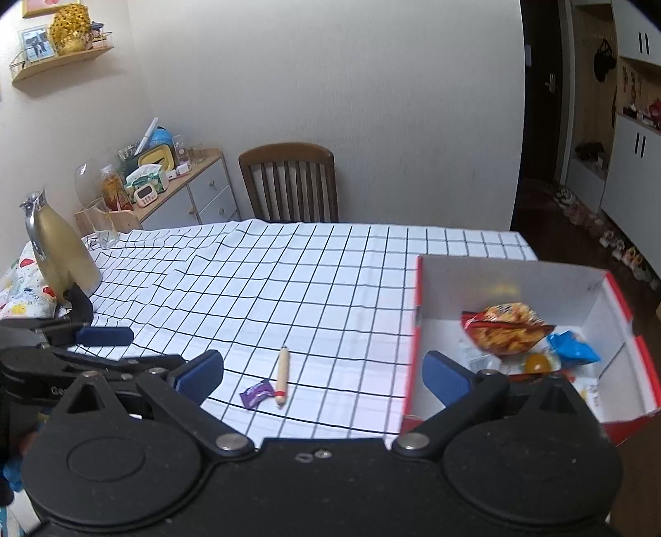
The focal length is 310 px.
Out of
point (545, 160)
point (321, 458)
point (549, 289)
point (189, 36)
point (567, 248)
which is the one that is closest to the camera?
point (321, 458)

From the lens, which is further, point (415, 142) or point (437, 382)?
point (415, 142)

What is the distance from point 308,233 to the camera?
630 millimetres

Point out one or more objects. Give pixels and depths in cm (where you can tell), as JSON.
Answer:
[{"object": "purple candy", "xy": [257, 393], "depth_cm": 34.7}, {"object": "orange chip bag", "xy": [506, 329], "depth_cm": 29.7}, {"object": "glass", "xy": [99, 223]}, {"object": "blue packet", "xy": [572, 347], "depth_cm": 27.4}, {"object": "red box", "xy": [512, 273], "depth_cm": 33.1}, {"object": "sideboard", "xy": [182, 194], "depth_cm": 100.2}]

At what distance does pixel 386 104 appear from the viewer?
1.004m

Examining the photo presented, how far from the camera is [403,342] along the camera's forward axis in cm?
39.0

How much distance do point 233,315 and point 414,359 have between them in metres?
0.316

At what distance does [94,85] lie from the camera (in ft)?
2.543

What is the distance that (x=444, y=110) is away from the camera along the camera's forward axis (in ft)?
3.177

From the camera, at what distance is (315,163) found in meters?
1.144

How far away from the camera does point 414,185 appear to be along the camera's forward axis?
3.926 feet

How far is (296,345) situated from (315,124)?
3.256 ft

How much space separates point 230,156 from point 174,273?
2.838 feet

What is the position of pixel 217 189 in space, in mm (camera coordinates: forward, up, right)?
(1222, 394, -460)

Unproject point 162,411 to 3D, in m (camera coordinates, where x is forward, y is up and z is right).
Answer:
(0.065, -0.033, -0.041)

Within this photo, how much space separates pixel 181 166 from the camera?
1082 millimetres

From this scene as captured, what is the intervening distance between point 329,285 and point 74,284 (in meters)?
0.540

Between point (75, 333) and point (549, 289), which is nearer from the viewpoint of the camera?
point (75, 333)
